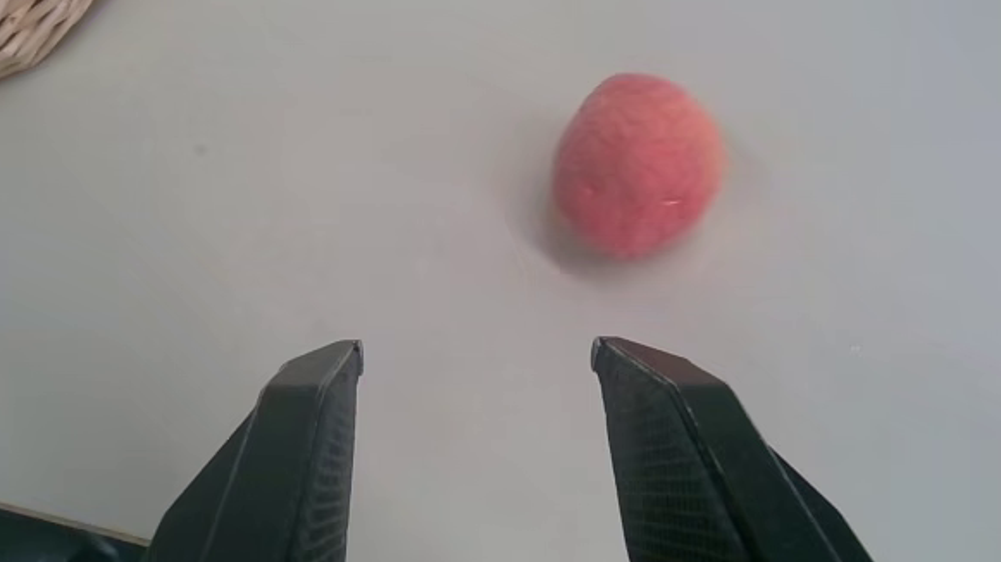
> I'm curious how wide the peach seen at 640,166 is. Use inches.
2.3 in
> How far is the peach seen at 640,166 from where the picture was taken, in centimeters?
22.7 cm
